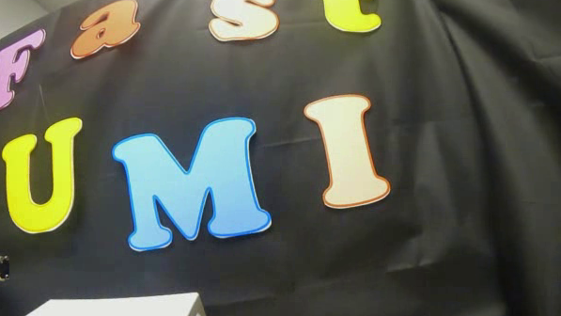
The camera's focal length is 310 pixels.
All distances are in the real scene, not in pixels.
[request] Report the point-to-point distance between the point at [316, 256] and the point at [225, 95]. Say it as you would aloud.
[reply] forty-eight centimetres
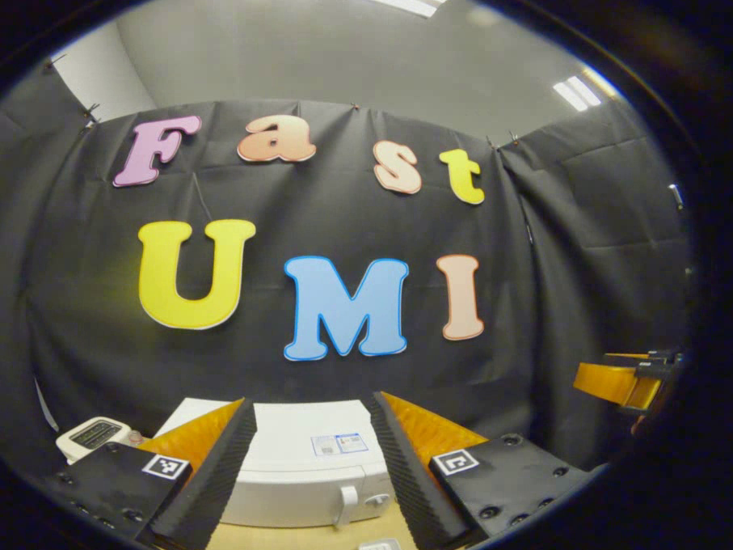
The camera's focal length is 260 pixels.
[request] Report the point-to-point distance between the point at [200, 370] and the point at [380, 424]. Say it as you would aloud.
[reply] sixty-four centimetres
